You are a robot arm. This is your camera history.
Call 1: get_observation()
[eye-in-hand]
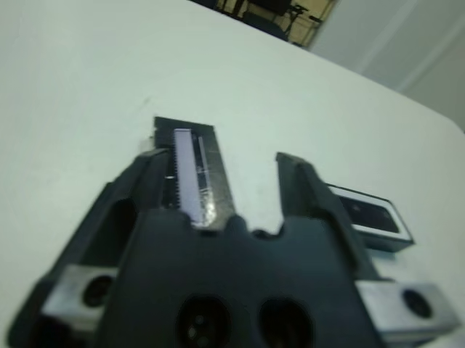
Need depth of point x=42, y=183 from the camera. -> It's 5.4 inches away.
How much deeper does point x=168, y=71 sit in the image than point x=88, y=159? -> About 4.6 inches.
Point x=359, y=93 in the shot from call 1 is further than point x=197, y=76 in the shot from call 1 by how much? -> Point x=359, y=93 in the shot from call 1 sits 8.5 inches further back.
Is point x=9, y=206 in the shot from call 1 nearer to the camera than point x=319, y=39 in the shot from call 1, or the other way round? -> I'd say point x=9, y=206 in the shot from call 1.
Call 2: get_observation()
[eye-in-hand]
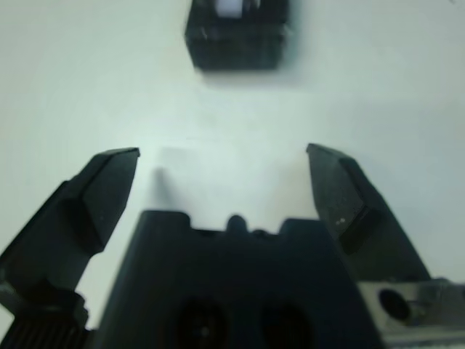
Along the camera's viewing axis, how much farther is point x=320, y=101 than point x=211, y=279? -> Estimated 3.3 inches.
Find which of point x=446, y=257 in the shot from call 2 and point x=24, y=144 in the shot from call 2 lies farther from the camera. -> Farther: point x=24, y=144 in the shot from call 2
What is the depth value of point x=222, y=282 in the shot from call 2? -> Around 1.7 inches.
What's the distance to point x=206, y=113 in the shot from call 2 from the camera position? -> Depth: 5.3 inches.
